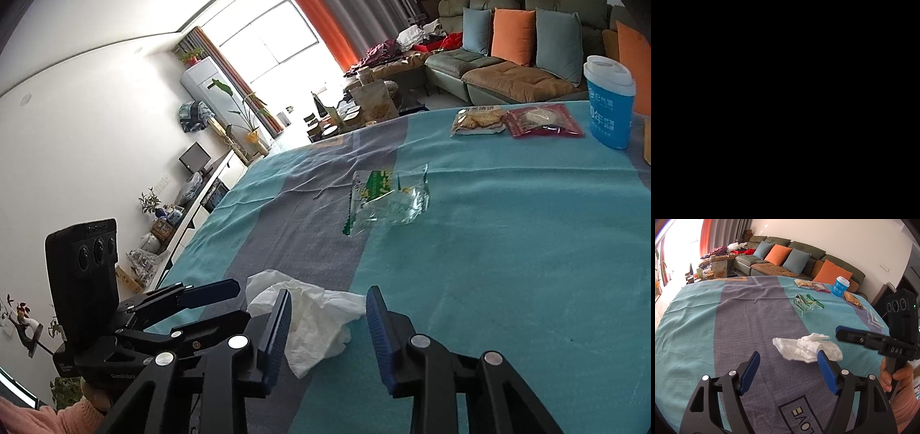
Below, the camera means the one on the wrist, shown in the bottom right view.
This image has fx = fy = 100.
range offset the yellow snack bag at column 852, row 299 behind the crumpled white tissue at column 804, row 348:
24.0 cm
camera depth of the blue paper cup at column 839, row 286:
33.7 cm
the red packet at column 820, row 287 depth:
34.9 cm
